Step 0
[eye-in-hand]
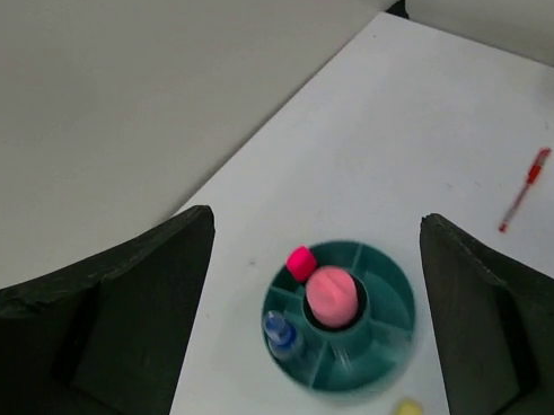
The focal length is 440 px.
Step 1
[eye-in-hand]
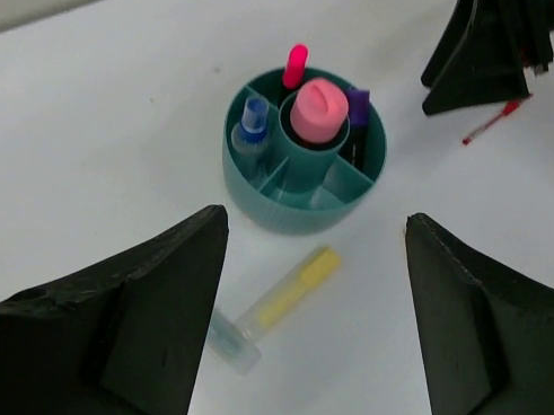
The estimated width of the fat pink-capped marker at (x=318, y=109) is 4.1 cm.
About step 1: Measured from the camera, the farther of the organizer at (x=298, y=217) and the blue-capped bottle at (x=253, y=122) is the organizer.
